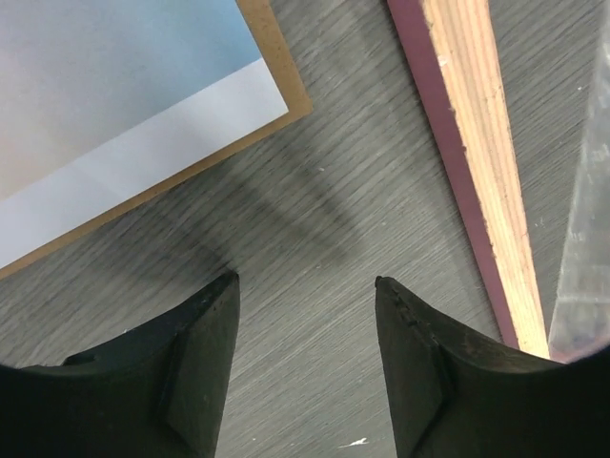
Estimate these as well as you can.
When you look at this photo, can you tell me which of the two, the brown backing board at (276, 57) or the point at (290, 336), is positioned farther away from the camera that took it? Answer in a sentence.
Of the brown backing board at (276, 57) and the point at (290, 336), the one sitting further away is the point at (290, 336).
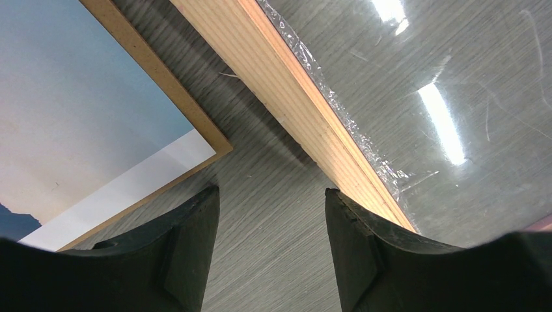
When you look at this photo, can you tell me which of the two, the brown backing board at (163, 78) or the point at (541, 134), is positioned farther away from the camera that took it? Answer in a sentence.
Of the brown backing board at (163, 78) and the point at (541, 134), the one sitting further away is the point at (541, 134).
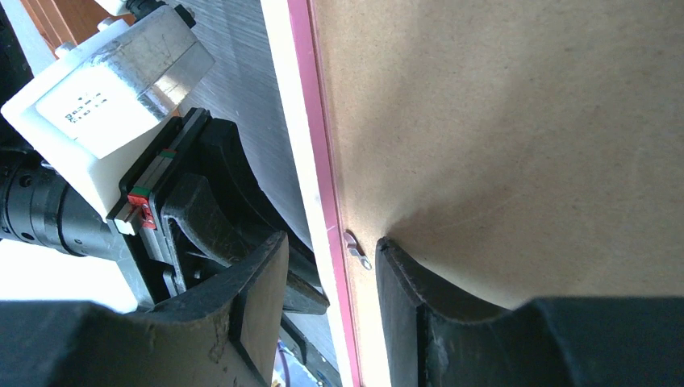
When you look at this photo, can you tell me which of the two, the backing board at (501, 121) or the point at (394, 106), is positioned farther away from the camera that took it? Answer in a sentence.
Of the backing board at (501, 121) and the point at (394, 106), the one sitting further away is the point at (394, 106).
